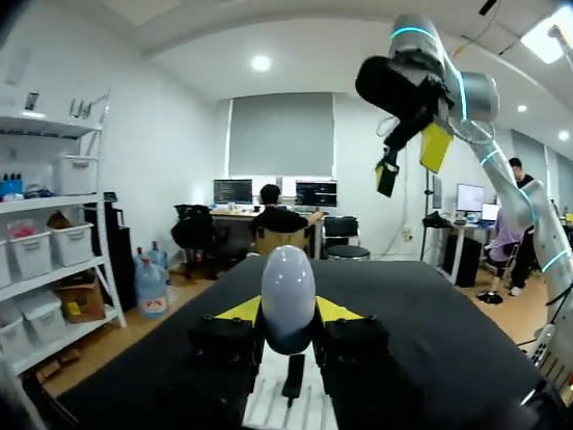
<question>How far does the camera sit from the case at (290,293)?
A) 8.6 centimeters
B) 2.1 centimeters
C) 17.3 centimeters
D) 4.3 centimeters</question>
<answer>A</answer>
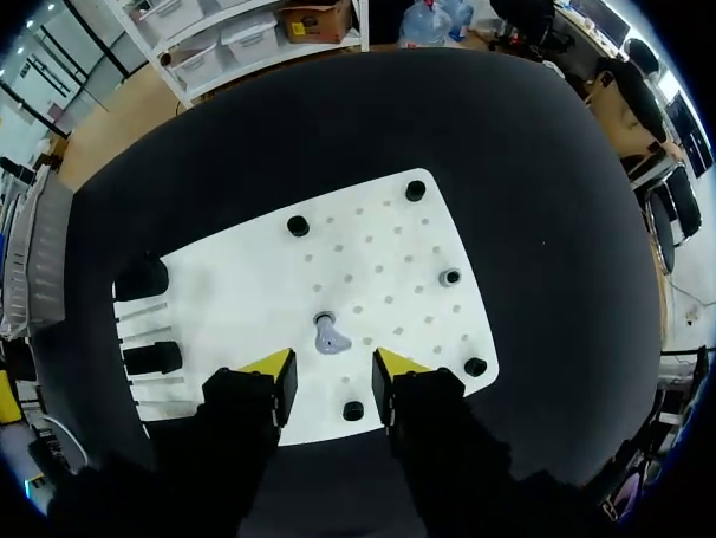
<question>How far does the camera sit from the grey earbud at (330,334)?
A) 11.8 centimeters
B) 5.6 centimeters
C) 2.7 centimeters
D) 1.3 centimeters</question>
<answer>A</answer>
